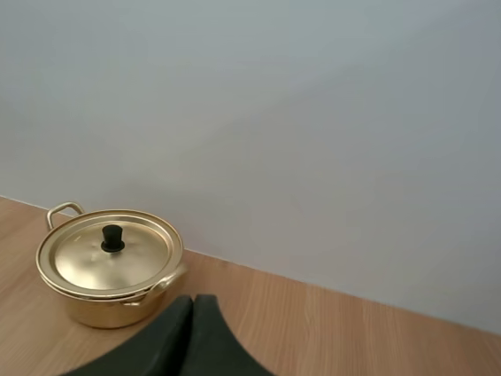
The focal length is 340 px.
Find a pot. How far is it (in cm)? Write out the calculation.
Location: (111, 262)
Opposite edges: (36, 258), (182, 278)
Span in pixels = √((182 − 36)² + (278 − 258)²) = 147 px
Physical span ≈ 16.9 cm
Depth = focal length × physical span ÷ span in pixels = 340 × 16.9 ÷ 147 = 39.1 cm
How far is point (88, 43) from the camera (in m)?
0.429
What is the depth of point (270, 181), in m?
0.456
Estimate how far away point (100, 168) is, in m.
0.521
